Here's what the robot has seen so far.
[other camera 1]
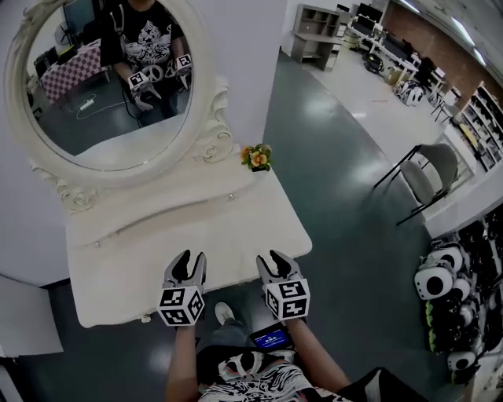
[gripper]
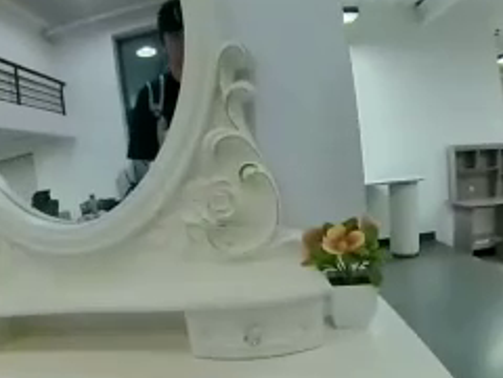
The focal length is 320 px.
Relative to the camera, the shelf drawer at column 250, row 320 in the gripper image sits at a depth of 36.4cm.
